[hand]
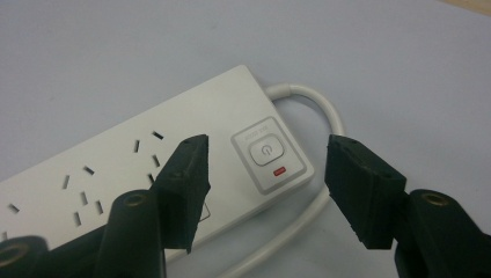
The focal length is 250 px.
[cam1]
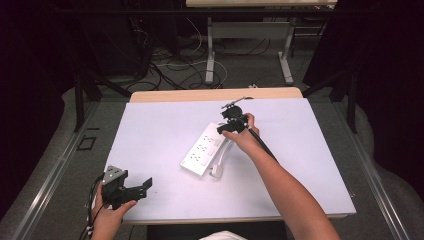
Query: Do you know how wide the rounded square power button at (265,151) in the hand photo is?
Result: 17 mm
